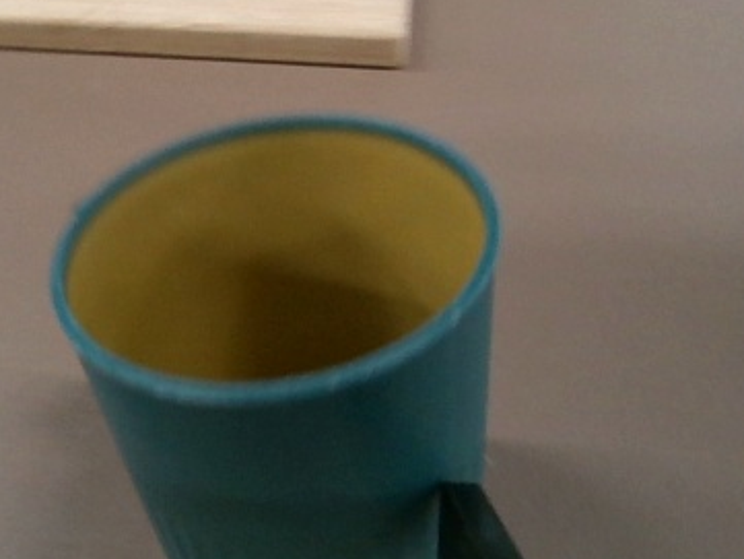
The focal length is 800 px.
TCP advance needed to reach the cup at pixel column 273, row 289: 2.4 centimeters
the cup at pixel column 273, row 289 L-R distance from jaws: right 1.5 centimeters
